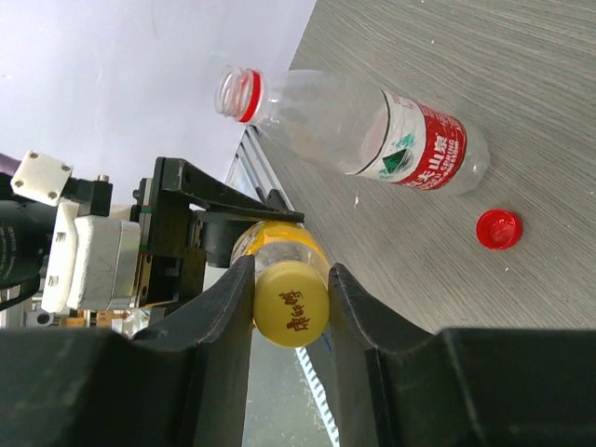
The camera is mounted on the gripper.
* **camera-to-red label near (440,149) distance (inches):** 10.3
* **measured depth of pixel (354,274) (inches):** 17.1
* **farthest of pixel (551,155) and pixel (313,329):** pixel (551,155)
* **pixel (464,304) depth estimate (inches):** 12.2
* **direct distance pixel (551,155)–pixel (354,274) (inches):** 9.3
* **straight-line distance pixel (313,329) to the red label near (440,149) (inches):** 7.3
